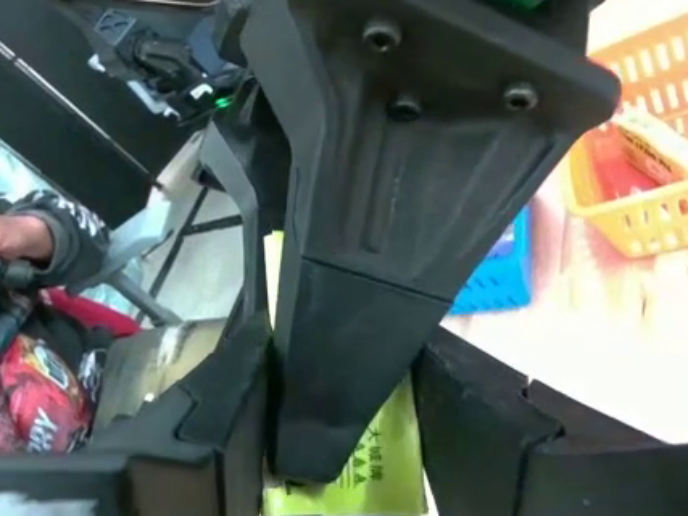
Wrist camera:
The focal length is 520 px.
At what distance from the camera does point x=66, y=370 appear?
0.682 m.
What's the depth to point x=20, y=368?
0.641 m.
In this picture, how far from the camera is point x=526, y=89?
0.074 m.
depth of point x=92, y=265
0.769 m.
